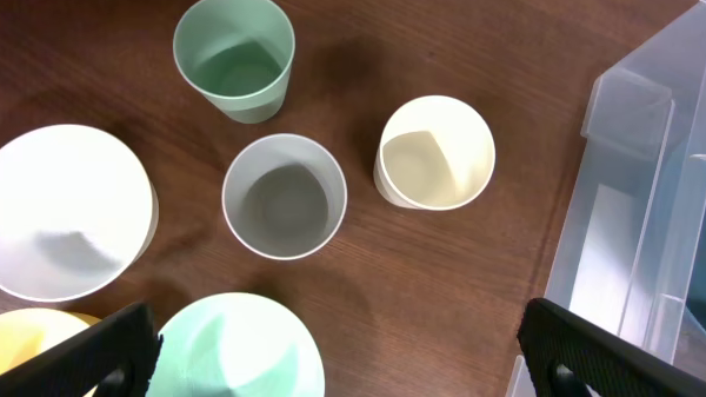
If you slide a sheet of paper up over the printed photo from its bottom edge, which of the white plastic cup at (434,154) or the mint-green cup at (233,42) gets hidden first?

the white plastic cup

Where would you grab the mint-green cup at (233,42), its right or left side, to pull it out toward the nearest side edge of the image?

left

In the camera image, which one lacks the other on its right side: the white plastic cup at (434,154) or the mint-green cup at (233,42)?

the white plastic cup

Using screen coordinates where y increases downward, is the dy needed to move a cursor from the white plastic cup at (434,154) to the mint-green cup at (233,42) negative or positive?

negative

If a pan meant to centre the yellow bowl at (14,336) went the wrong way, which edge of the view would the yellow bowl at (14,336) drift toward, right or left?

left

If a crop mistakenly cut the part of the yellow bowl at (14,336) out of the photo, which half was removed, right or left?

left

